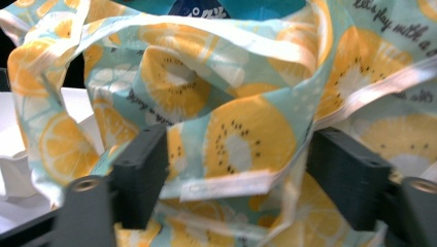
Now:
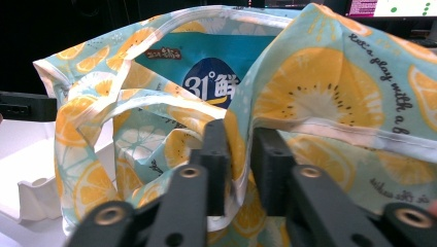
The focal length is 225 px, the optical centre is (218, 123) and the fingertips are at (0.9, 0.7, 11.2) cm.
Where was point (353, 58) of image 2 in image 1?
out of view
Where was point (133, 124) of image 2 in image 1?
[106, 64]
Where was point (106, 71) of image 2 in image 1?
[64, 10]
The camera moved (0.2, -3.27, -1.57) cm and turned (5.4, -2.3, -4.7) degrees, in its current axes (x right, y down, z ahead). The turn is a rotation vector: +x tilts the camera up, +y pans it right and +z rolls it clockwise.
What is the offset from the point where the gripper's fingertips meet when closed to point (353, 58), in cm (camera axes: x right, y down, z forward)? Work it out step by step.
Match in image 1: out of view, so can't triangulate
Depth by eye ≈ 8.7 cm
Right of the camera = (x − centre x) × depth / focal length = (353 − 218) × 8.7 / 225 = 5.2 cm
Down from the camera = (y − centre y) × depth / focal length = (58 − 123) × 8.7 / 225 = -2.5 cm
From the fingertips = (right, down, depth) − fingertips = (5.2, -2.5, 8.7) − (0.9, 0.7, 11.2) = (4.3, -3.2, -2.5) cm
Between the fingers? no
